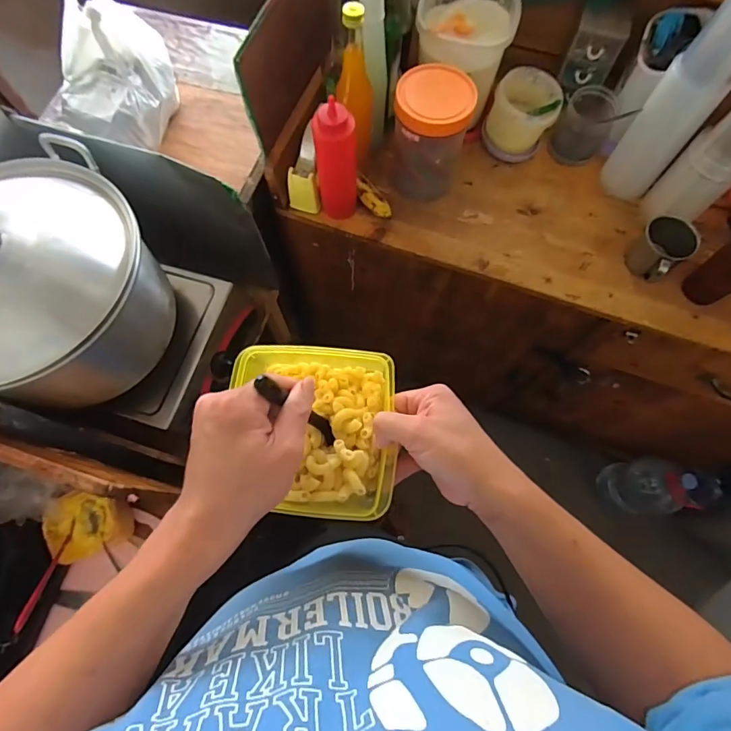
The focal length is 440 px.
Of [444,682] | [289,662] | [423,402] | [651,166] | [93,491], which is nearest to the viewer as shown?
[444,682]

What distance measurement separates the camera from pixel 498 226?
2.682 feet

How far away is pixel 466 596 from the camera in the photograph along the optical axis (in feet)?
1.245

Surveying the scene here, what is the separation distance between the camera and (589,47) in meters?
0.797

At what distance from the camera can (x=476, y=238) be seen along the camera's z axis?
80.9 cm

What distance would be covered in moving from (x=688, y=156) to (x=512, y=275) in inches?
12.99

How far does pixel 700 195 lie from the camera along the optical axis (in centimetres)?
73.7

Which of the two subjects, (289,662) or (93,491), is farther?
(93,491)

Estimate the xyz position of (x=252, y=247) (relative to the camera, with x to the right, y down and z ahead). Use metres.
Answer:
(-0.192, -0.201, 0.747)

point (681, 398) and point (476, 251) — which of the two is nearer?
point (476, 251)

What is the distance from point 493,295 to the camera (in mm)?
836

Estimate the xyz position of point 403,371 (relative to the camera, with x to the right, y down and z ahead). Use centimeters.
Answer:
(11.0, 1.7, 126.6)

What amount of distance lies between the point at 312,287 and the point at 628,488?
111.2 centimetres

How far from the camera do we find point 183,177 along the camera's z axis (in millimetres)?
645

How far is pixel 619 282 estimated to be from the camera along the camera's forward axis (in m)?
0.775

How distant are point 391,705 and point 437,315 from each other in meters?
0.846

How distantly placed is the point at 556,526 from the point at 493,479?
6.1 centimetres

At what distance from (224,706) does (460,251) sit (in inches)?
28.58

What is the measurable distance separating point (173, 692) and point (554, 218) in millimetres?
865

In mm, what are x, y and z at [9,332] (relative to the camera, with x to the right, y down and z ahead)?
(-410, -39, 507)

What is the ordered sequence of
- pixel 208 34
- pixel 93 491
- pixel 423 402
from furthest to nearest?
pixel 208 34, pixel 93 491, pixel 423 402

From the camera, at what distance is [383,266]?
0.886 metres

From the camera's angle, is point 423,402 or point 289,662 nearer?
point 289,662
